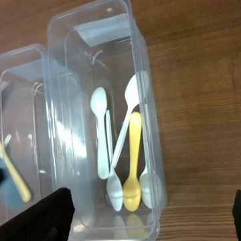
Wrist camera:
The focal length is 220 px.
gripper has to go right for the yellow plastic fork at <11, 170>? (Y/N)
N.
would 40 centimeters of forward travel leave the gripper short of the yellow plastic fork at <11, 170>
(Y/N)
N.
